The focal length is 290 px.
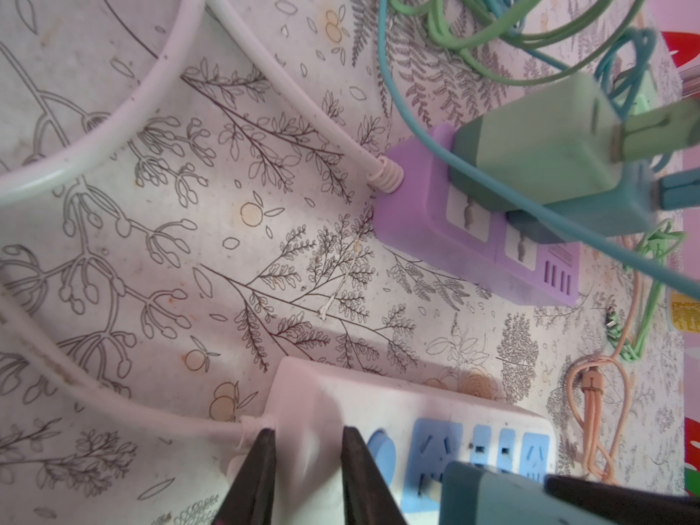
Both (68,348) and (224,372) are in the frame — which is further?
(224,372)

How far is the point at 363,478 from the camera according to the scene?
7.0 centimetres

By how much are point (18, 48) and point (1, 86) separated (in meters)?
0.012

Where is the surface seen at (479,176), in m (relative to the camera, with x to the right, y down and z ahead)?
(0.050, -0.032, 0.127)

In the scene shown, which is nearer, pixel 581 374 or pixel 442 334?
pixel 442 334

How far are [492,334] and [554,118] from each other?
14.3 cm

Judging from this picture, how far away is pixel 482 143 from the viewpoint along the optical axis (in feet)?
0.416

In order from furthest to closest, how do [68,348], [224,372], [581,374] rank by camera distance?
[581,374] > [224,372] > [68,348]

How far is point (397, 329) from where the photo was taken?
15.9cm

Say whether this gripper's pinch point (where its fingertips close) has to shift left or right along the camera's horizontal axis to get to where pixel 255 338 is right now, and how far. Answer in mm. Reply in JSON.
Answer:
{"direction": "left", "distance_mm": 24}

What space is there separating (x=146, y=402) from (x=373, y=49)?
180 mm

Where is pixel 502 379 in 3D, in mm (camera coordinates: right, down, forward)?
(105, 78, 220)

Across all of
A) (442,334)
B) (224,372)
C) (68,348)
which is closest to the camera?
(68,348)

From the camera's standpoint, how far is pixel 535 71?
0.272 metres

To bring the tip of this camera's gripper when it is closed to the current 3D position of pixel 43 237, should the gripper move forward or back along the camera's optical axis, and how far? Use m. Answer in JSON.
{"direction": "back", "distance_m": 0.017}

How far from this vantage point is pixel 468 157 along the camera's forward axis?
13.1 centimetres

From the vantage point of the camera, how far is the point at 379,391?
108 mm

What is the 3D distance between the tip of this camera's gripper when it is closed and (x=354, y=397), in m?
0.021

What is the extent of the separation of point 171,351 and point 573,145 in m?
0.147

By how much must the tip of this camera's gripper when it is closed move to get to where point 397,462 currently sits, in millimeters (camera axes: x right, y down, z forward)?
(31, 16, 22)

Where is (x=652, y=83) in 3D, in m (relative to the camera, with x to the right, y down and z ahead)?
(0.329, -0.184, 0.383)

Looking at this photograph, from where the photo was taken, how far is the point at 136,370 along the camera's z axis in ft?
0.280

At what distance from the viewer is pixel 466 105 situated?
0.208 meters

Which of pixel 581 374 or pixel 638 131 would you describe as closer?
pixel 638 131

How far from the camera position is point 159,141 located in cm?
9.4

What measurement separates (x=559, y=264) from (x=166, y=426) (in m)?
0.229

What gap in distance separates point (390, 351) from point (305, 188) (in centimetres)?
8.7
